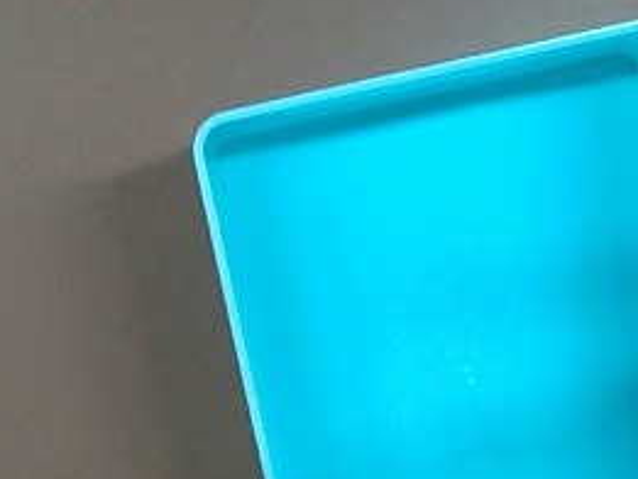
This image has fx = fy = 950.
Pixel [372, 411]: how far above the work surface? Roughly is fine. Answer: about 0 inches
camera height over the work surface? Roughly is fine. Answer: about 19 inches
